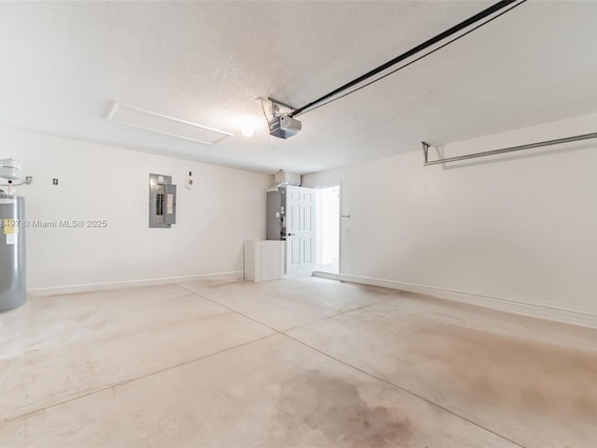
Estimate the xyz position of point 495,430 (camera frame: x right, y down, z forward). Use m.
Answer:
(1.12, 1.17, 1.39)

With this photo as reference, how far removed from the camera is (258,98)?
2.78m

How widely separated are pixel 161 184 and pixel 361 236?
428cm

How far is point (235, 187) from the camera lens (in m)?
6.27

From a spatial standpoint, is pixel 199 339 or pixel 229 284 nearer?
pixel 199 339

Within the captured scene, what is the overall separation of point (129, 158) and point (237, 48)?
12.9 feet

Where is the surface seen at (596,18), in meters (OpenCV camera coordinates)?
(2.07, -1.43, 1.67)

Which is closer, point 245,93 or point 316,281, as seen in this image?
point 245,93

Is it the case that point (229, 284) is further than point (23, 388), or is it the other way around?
point (229, 284)

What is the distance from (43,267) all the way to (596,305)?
772cm

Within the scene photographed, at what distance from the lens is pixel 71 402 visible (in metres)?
1.65

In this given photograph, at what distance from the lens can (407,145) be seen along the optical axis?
172 inches

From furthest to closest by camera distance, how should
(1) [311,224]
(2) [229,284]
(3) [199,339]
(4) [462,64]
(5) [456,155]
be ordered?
(1) [311,224] > (2) [229,284] > (5) [456,155] > (3) [199,339] > (4) [462,64]

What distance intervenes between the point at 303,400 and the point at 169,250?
459 cm

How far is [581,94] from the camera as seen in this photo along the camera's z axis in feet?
8.47

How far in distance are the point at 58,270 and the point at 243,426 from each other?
4.59 meters

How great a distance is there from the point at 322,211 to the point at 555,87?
5791mm

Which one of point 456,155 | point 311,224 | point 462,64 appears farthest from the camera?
point 311,224

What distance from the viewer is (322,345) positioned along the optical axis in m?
2.42

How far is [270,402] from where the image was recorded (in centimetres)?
162

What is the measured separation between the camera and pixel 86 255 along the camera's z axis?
4503 mm

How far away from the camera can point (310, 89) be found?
8.52 feet

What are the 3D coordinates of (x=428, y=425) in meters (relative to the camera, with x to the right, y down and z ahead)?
(0.75, 1.16, 1.43)
